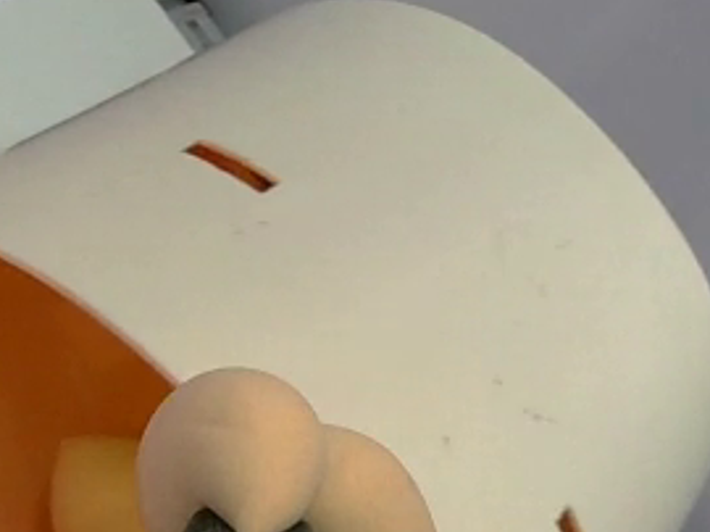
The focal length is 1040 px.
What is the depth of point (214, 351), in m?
0.191
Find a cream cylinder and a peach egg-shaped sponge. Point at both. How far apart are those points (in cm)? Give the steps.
Cream cylinder: at (456, 267), depth ≈ 23.2 cm
Peach egg-shaped sponge: at (235, 446), depth ≈ 13.5 cm
Gap in the image plane ≈ 5.8 cm
Depth gap = 23.2 - 13.5 = 9.7 cm
Straight-line distance = √(gap in the image plane² + depth gap²) = √(5.8² + 9.7²) = 11.3 cm
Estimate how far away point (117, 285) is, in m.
0.193
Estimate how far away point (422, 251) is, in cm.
23.0
